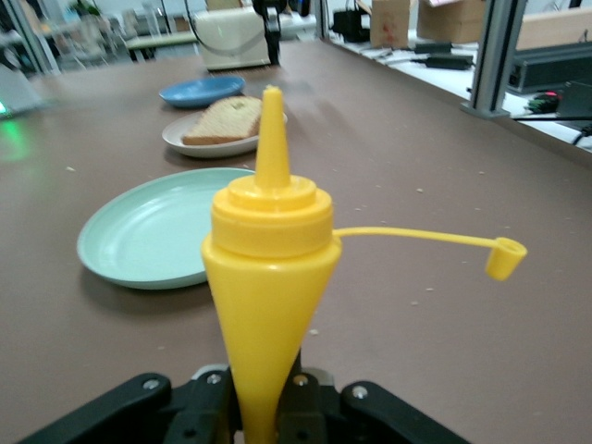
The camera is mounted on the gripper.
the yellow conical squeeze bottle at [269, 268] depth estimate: 9.7 centimetres
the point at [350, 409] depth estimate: 10.5 centimetres
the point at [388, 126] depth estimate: 58.1 centimetres
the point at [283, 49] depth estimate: 142.7 centimetres
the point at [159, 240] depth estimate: 35.4 centimetres
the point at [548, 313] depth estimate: 24.4 centimetres
